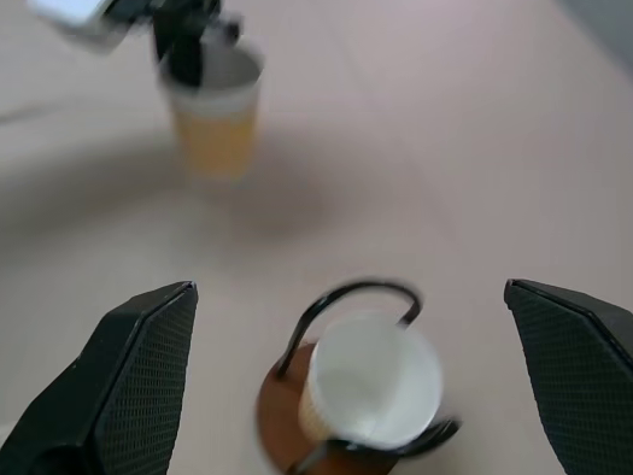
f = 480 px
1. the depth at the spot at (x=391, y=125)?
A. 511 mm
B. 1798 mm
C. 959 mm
A
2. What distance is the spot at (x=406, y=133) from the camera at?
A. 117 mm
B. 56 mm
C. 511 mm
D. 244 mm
C
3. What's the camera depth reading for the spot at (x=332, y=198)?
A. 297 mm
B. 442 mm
B
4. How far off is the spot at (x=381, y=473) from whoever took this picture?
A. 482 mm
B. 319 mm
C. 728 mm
B
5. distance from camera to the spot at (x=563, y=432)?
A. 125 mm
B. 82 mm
B
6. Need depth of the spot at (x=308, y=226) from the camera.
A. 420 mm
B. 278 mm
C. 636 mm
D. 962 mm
A
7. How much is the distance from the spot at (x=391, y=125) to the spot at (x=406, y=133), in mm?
18 mm.
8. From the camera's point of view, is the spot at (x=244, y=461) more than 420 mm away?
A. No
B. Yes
A
